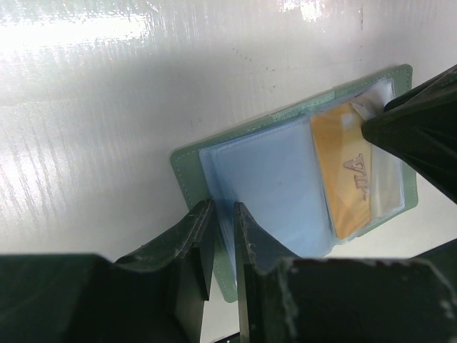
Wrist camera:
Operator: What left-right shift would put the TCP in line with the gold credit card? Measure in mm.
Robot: The sideways correction needed to align the end effector with the gold credit card is 78 millimeters right.
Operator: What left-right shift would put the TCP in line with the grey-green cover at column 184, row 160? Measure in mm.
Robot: The sideways correction needed to align the end effector with the grey-green cover is 17 millimeters left.
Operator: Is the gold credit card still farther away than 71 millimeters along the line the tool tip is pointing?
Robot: no
